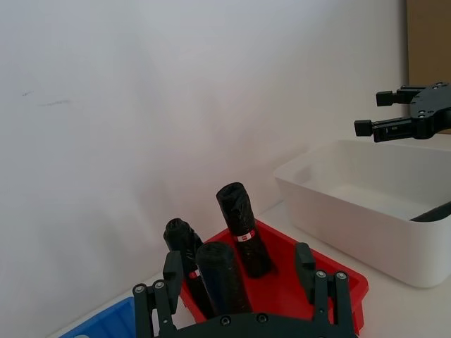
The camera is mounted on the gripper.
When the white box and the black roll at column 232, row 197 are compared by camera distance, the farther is the white box.
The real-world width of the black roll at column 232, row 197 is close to 37 millimetres.
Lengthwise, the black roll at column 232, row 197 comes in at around 157 millimetres.
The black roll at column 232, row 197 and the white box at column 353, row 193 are 328 millimetres apart.
